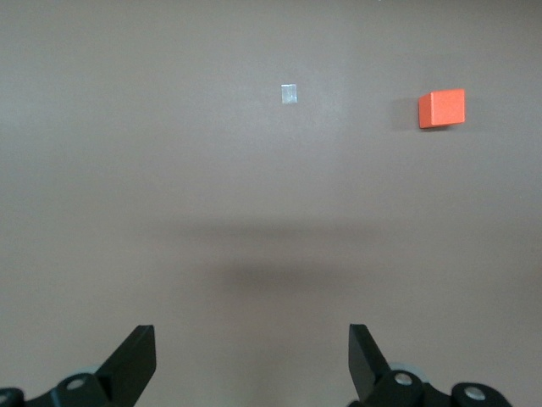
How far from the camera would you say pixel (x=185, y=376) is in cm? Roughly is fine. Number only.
62
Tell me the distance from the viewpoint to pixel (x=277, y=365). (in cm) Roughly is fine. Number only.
61
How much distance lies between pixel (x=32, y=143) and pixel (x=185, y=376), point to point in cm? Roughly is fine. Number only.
50
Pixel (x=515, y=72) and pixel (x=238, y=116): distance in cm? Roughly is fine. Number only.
45
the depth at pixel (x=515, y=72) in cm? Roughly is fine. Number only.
52
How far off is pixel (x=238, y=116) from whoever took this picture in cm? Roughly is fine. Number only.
54
